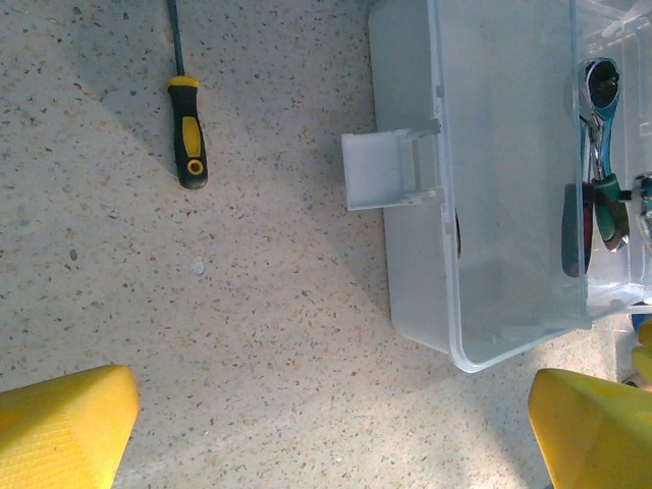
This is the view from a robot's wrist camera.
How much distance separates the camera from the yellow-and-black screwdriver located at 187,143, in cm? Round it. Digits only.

22

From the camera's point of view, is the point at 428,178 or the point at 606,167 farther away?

point at 606,167

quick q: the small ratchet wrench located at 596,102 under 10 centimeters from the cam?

no

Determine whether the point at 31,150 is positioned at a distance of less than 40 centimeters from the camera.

yes

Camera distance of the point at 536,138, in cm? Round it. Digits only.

32

